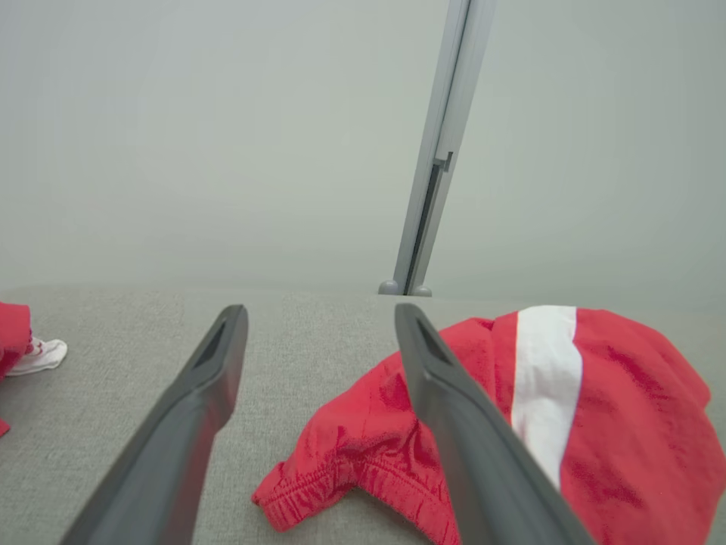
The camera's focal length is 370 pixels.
Operator: How far into the scene is the garment at 609,423, counting from the camera (cm)? Answer in JSON.
Robot: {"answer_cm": 19.1}
Operator: Tell me whether the spot at 417,66 is closer to the camera than the spot at 237,437. Answer in JSON.
Robot: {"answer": false}
Operator: So which is further, the spot at 122,228 or the spot at 389,517? Answer in JSON.
Robot: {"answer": "spot at 122,228"}
Operator: the depth at the spot at 94,341 (cm)? Answer in JSON.
Robot: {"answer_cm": 28.9}
Operator: Would you say the spot at 463,425 is behind the spot at 489,68, depth-wise, from the camera's view? Answer in JSON.
Robot: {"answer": false}
Operator: Kindly provide the distance between the garment at 609,423 and the spot at 122,228. I need it in cm. Answer in JSON.
Robot: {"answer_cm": 75.5}
